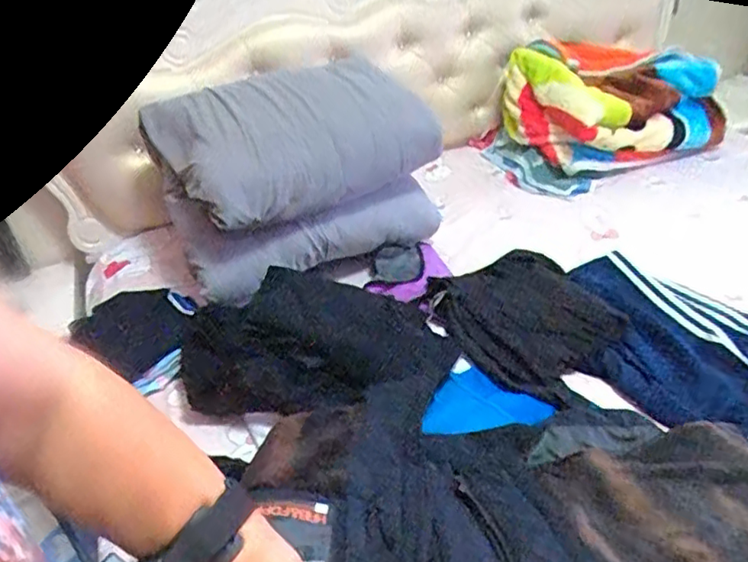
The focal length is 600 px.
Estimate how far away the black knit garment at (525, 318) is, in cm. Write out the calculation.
Endpoints: (426, 291), (567, 398)
Physical span ≈ 30.0 cm
Apparent span = √((567 − 426)² + (398 − 291)²) = 177 px
Depth = focal length × physical span / apparent span = 600 × 30.0 / 177 = 101.7 cm
